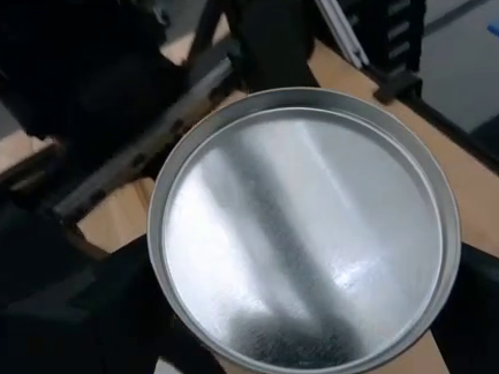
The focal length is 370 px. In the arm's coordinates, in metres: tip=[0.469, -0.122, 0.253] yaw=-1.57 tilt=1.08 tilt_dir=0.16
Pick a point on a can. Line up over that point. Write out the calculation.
Can: pixel (302, 233)
Where the gripper would land: (303, 244)
Offset right in the picture ≈ 0.005 m
Offset up in the picture ≈ -0.012 m (measured in the arm's xy plane; from this camera angle, the point appears above the landing spot)
Picture right, in the arm's axes = (cos(yaw), sin(yaw)) = (cos(-1.57), sin(-1.57)) = (0.001, -1.000)
Picture up, in the arm's axes = (-sin(yaw), cos(yaw)) = (1.000, 0.001)
Move = offset right × picture right + offset up × picture up = 0.005 × (0.001, -1.000) + (-0.012) × (1.000, 0.001) = (-0.012, -0.005) m
Target = tip + move = (0.469, -0.122) + (-0.012, -0.005) = (0.457, -0.127) m
Distance to move = √((-0.012)² + (-0.005)²) = 0.013 m
Lined up before the move (within 0.02 m)? 0.013 < 0.02, so yes
